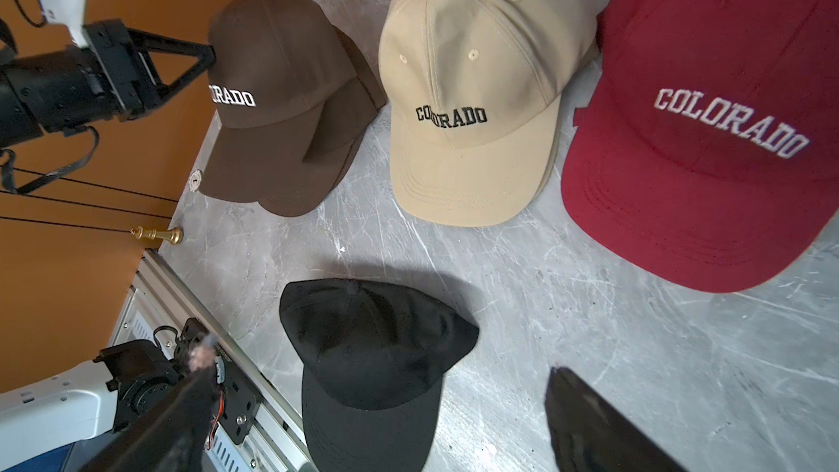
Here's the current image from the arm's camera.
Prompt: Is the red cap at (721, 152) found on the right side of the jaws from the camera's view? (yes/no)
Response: yes

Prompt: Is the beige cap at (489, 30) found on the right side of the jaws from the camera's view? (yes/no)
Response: yes

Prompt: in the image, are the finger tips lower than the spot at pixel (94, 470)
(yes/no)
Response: no

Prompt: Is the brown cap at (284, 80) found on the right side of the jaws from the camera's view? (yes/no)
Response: no

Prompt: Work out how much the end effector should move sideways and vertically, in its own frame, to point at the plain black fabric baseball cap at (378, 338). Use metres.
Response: left: 0.003 metres, down: 0.163 metres

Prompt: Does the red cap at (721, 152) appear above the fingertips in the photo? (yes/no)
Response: yes

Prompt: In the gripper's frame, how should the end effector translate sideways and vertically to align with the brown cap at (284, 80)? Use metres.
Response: left: 0.102 metres, up: 0.029 metres

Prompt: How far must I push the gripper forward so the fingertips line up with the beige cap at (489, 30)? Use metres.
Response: ~0.248 metres

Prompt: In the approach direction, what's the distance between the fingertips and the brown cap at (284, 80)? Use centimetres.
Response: ~30.3 centimetres

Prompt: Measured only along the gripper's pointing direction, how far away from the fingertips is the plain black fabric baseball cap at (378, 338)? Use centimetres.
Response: ~16.2 centimetres

